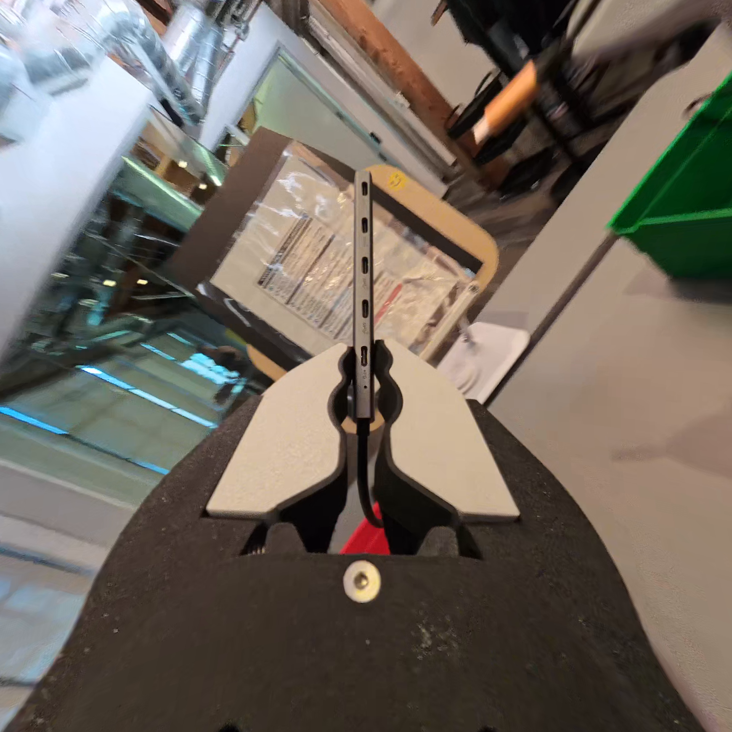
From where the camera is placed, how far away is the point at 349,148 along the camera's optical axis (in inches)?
147.30

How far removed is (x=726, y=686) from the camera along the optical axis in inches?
7.32

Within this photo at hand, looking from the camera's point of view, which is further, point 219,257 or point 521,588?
point 219,257

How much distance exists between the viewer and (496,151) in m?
2.112

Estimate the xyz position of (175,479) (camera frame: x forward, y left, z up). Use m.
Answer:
(0.069, 0.043, -0.025)

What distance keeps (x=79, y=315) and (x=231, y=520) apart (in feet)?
15.340

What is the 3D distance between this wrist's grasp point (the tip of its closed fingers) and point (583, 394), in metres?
0.334

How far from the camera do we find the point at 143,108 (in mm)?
2044

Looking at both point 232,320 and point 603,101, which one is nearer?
point 232,320

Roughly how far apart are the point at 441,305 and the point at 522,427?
0.192 m

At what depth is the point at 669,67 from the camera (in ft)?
5.594

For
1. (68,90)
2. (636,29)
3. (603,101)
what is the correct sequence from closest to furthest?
(636,29) < (68,90) < (603,101)

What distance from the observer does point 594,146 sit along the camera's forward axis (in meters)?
1.747

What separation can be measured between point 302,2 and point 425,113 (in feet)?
7.365

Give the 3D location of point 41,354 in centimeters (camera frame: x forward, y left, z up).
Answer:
(319.2, 337.4, 12.1)

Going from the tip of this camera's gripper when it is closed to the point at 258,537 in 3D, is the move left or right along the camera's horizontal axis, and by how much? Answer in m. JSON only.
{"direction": "left", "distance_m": 0.020}

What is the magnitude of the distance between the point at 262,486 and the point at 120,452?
4.703 meters

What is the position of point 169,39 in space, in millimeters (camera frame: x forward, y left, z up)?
(2375, 1517, 2522)

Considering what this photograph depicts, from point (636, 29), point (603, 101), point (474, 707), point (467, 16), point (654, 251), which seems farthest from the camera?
point (603, 101)

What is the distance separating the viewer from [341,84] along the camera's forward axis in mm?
3394

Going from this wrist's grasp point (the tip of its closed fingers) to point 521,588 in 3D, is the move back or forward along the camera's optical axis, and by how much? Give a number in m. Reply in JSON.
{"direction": "back", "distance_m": 0.095}

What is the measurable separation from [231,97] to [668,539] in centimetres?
439.6

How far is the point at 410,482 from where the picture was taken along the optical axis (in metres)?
0.069

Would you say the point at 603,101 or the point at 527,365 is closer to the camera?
the point at 527,365

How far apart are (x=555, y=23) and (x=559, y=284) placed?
2668mm

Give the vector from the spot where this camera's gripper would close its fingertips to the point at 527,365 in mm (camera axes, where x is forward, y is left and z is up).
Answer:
(303, -236, -7)

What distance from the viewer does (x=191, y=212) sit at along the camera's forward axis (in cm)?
483.7
